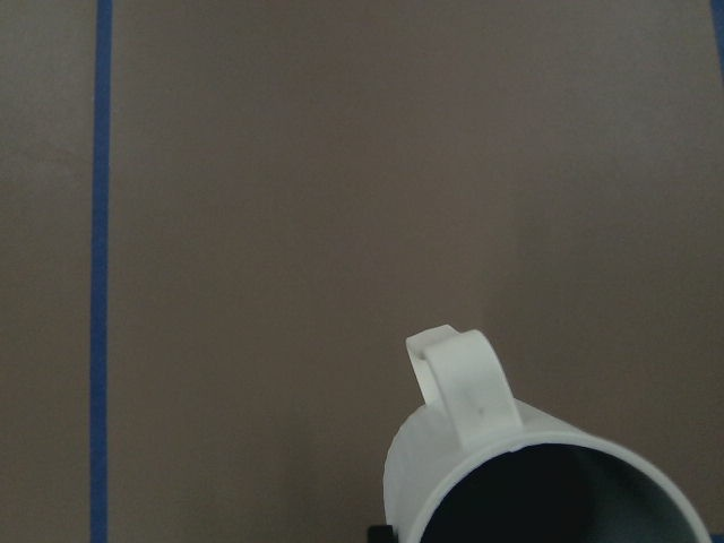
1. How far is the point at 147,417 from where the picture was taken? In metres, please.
Roughly 0.307 m.
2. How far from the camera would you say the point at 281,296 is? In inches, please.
Close to 12.5 in.
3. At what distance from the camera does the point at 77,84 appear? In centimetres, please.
About 33.3 cm.
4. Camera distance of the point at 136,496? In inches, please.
The camera is 11.9 in from the point at 136,496.
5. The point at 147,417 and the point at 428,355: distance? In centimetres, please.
20.5 cm
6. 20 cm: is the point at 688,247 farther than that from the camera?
Yep
